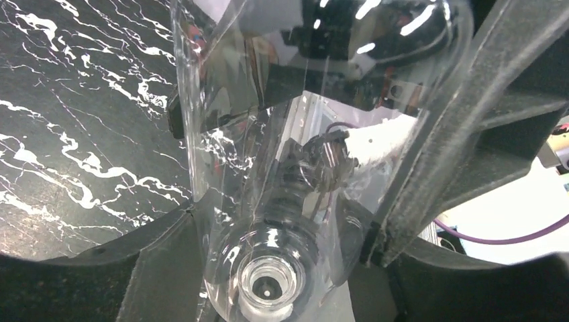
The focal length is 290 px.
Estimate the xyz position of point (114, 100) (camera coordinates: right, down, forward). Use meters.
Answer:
(-0.224, -0.086, 0.394)

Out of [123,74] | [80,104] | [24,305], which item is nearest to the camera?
[24,305]

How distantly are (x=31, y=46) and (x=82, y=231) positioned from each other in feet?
0.79

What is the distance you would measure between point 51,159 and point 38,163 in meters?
0.01

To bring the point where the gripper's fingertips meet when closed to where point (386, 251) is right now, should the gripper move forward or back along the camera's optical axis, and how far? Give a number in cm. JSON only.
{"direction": "back", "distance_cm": 6.7}

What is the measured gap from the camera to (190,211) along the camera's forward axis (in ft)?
0.36

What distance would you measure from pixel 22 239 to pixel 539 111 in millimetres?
390

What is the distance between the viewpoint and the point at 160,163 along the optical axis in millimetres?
401

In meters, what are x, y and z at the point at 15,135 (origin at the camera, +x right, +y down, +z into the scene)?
(-0.284, -0.031, 0.309)

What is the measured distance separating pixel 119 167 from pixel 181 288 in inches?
12.49

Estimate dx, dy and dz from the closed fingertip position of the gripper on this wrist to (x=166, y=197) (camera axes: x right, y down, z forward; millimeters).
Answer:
(-148, 27, 237)

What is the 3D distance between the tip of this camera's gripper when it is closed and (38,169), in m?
0.30

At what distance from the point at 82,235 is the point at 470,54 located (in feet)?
1.22

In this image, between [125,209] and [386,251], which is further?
[125,209]

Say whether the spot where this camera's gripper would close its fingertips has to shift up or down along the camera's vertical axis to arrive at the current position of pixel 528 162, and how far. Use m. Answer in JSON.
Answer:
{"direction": "up", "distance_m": 0.018}

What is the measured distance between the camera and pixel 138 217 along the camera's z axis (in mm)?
356

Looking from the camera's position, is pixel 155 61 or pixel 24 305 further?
pixel 155 61

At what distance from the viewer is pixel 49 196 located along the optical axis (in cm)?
30.7

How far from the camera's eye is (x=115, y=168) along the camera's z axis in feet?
1.19

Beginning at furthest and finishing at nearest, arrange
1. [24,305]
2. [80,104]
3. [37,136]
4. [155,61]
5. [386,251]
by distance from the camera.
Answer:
[155,61] → [80,104] → [37,136] → [386,251] → [24,305]

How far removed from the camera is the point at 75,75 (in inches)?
14.74

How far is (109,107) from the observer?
0.39 meters

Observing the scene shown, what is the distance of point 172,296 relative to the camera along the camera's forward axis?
0.295ft

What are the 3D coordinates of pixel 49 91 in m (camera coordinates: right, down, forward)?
(-0.277, -0.088, 0.348)

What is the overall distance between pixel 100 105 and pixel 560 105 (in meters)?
0.44

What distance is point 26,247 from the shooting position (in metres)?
0.28

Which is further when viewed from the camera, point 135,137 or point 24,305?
point 135,137
